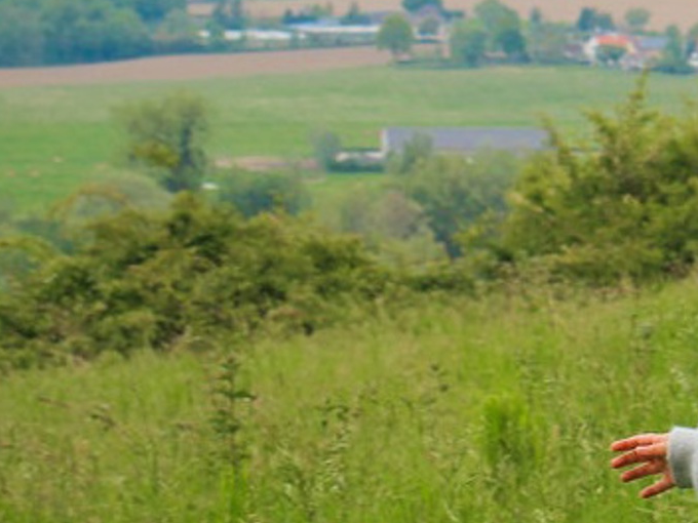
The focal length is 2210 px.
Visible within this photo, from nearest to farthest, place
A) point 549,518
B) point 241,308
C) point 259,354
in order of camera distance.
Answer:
1. point 549,518
2. point 259,354
3. point 241,308

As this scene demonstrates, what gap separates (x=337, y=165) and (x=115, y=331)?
35254 mm

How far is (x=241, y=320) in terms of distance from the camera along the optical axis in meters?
13.4

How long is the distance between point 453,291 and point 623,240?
114 centimetres

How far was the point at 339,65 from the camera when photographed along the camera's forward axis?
6162 centimetres

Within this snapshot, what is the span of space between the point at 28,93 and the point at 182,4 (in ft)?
21.6

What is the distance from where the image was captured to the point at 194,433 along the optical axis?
7.00 meters

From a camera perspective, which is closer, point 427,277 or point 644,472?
point 644,472

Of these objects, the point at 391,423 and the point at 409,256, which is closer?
the point at 391,423

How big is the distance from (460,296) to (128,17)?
50746mm

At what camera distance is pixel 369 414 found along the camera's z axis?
7.45 metres

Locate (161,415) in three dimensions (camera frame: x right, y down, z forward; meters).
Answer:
(-0.74, 0.62, 8.92)

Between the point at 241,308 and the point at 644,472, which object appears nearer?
the point at 644,472

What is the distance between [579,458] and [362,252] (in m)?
9.69

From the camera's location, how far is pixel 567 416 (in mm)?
6220

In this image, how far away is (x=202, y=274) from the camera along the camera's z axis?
14.3 metres

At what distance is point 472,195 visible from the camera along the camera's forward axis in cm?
2659

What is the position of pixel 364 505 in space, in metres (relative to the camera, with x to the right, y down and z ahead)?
(0.04, 0.61, 5.57)

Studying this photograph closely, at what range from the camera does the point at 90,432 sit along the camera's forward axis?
8356mm

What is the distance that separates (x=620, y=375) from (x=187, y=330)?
5.42m

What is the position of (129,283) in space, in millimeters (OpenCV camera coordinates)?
(-1375, 139, 14133)

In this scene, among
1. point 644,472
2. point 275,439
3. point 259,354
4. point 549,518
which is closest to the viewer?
point 644,472

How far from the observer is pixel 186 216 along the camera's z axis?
14834mm
